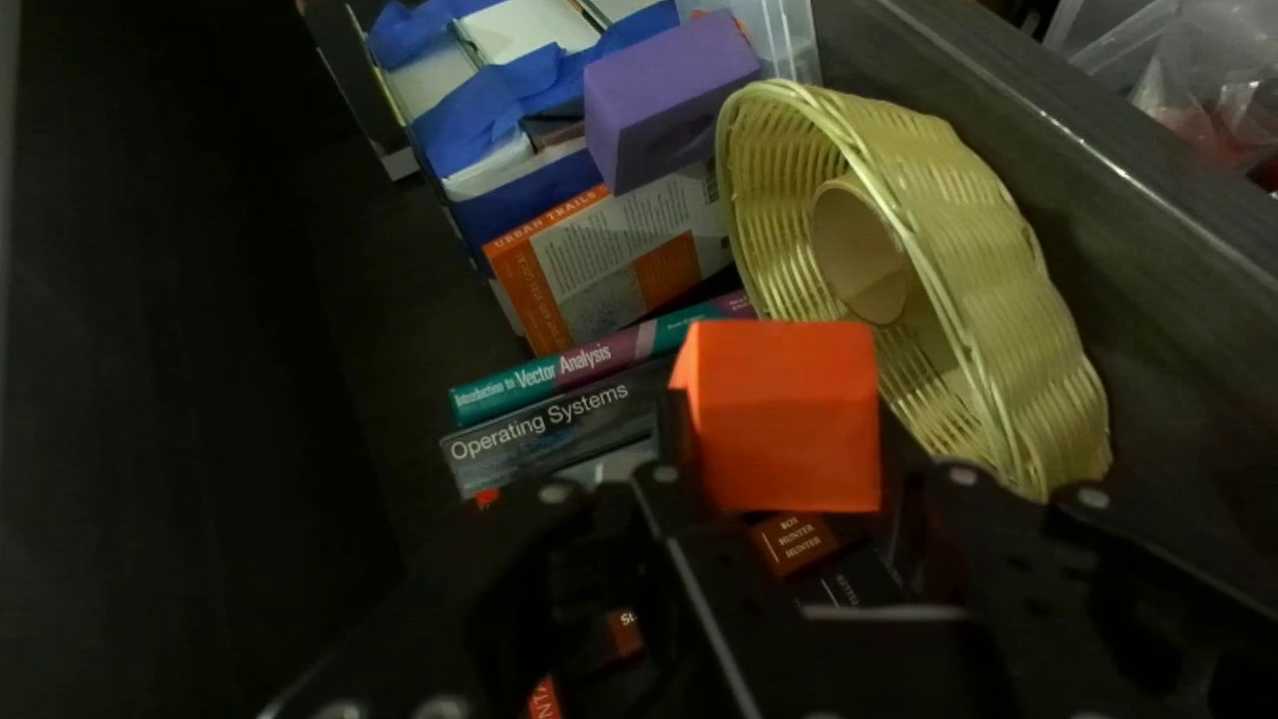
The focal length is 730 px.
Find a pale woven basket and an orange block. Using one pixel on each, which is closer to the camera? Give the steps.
Pale woven basket: pixel (1008, 260), depth ≈ 25.1 cm
Orange block: pixel (789, 409), depth ≈ 14.8 cm
Comparison: 14.8 < 25.1
Closer: orange block
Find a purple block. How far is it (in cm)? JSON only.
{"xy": [664, 105], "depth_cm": 32.9}
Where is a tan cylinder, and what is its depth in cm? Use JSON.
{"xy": [859, 251], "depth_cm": 33.0}
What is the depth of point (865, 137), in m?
0.239
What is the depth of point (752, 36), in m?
0.339
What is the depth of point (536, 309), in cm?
45.4
